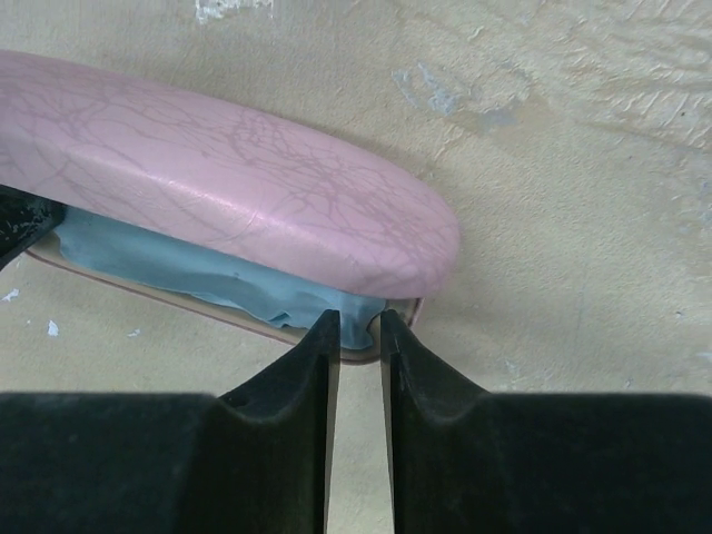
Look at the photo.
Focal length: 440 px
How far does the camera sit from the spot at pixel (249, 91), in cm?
Estimated at 15.7 centimeters.

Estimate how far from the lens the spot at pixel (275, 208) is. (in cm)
9.1 centimeters.

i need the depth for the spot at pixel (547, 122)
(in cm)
Somewhere near 15.1 centimeters.

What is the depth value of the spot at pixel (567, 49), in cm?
Roughly 14.6 centimeters.

